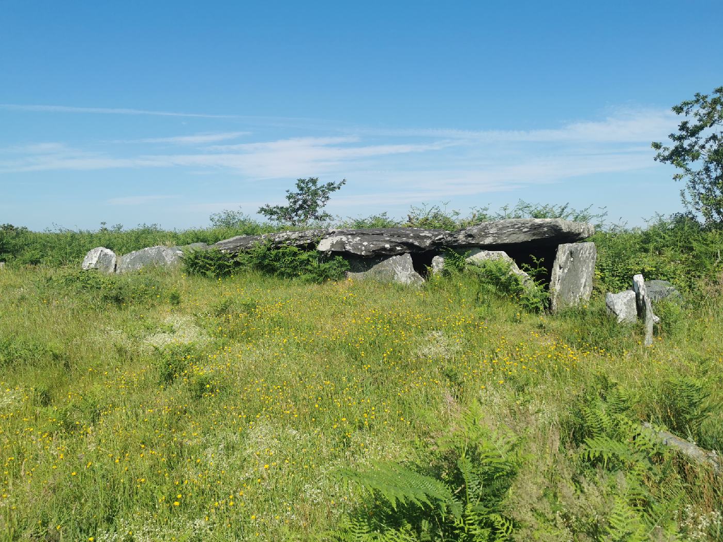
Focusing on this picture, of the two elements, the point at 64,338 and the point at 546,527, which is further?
the point at 64,338

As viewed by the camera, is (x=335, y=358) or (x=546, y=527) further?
(x=335, y=358)

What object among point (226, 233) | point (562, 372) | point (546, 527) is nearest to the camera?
point (546, 527)

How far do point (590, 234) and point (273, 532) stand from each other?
37.4 feet

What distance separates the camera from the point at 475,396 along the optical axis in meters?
6.43

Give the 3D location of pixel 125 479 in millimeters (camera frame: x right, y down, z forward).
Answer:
(-2544, 2252, 4931)

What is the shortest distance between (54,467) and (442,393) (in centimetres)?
484

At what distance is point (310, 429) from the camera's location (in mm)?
5981

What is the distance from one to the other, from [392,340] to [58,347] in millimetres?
6106

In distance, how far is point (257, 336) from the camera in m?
9.34

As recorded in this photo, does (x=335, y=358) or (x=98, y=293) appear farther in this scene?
(x=98, y=293)

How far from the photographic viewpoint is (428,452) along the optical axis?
480 centimetres

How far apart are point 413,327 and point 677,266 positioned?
7.78 meters

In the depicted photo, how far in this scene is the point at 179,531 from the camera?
4.33m

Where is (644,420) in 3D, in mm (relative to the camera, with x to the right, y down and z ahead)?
(3294, 1739, 5321)

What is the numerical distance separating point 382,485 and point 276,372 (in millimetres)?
4475

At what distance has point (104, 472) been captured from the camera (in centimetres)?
506

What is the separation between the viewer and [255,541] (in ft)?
13.5

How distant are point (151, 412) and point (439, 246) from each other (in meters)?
9.60

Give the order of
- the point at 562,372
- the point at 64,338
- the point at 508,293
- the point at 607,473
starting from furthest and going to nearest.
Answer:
the point at 508,293, the point at 64,338, the point at 562,372, the point at 607,473

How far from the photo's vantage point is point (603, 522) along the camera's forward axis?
3178mm

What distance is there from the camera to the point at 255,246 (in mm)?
14383

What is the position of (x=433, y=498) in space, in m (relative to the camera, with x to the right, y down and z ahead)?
(0.58, 1.84, 3.69)
